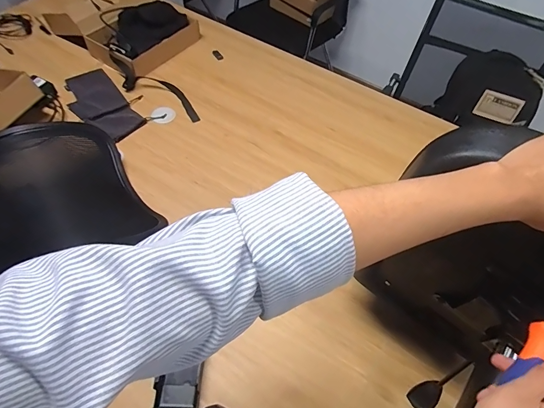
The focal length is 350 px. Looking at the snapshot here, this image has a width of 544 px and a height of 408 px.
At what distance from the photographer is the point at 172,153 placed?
3.182 feet

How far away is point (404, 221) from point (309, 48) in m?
1.857

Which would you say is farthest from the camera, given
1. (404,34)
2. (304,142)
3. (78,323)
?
(404,34)

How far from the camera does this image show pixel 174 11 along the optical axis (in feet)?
3.996

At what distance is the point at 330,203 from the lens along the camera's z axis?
0.782 ft

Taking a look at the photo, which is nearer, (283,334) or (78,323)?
(78,323)

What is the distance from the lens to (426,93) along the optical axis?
1.367 meters

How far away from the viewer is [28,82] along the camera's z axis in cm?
88.8

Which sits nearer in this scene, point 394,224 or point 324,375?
point 394,224

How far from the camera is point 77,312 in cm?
19.4

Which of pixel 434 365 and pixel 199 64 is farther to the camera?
pixel 199 64

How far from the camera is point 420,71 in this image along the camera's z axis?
1.376 metres

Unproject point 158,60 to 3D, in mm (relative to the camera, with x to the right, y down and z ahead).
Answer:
(-373, -475, 1162)

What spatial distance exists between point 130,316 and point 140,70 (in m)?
1.080

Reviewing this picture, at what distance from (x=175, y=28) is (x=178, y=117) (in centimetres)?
41.8

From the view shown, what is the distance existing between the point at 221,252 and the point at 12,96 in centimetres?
93.4

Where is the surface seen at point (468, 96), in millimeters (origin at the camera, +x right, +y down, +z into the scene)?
(677, -369, 1165)

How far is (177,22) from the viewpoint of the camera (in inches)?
48.89

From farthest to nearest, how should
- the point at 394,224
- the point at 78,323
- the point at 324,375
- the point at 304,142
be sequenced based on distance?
the point at 304,142, the point at 324,375, the point at 394,224, the point at 78,323

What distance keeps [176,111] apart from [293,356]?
0.757 metres

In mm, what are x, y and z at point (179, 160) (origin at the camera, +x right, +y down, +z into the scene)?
(-255, -120, 967)

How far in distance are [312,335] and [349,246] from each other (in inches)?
21.13

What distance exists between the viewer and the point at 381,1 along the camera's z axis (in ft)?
6.743
